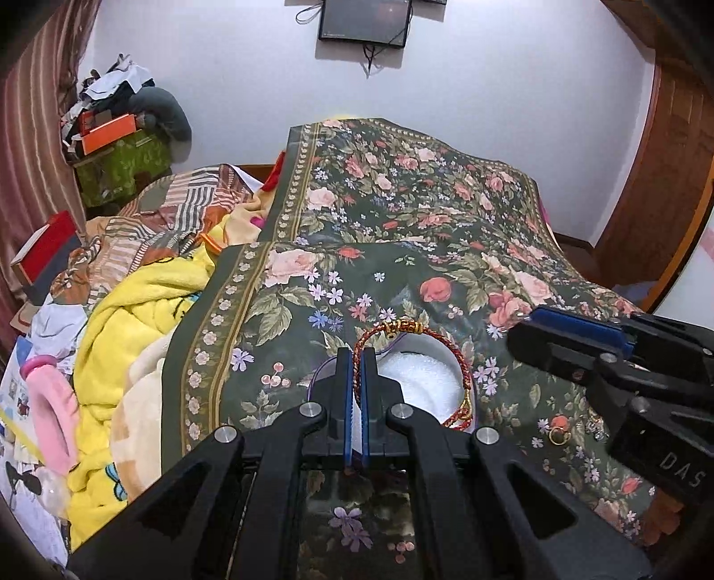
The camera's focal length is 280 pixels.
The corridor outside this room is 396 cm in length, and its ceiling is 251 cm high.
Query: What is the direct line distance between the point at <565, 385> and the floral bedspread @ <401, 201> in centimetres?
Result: roughly 43.1cm
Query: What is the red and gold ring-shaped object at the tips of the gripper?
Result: A bangle
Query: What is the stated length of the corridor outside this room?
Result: The corridor is stated to be 396 cm in length.
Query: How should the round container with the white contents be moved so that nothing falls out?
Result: Keep it upright and level
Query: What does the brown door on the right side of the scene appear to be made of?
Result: The brown door appears to be made of wood.
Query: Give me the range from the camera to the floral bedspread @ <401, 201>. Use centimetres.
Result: roughly 51.4cm
